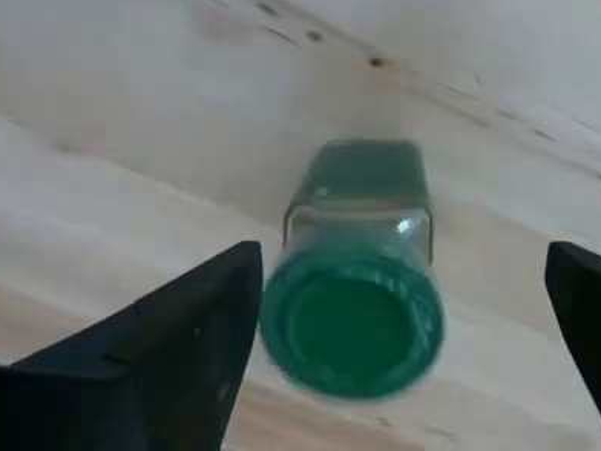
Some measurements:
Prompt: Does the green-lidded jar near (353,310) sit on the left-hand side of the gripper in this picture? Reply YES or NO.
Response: YES

